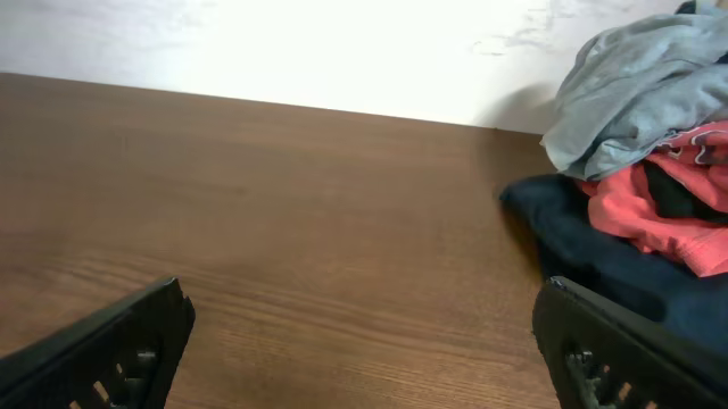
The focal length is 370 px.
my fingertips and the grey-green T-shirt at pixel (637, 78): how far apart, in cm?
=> 33.9
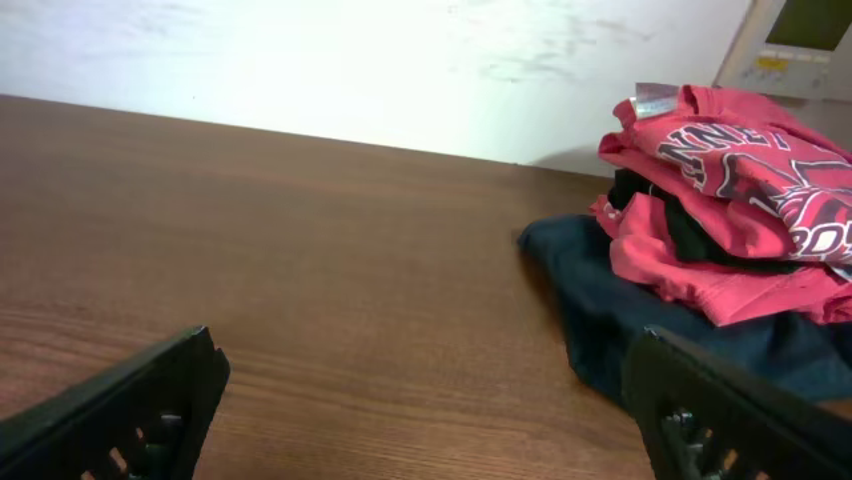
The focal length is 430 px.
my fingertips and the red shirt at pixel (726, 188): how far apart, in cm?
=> 29.8
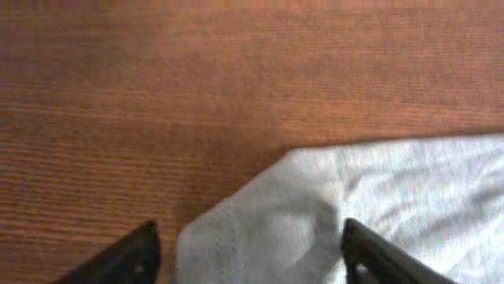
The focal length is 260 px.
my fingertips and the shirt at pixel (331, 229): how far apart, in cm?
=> 3.2
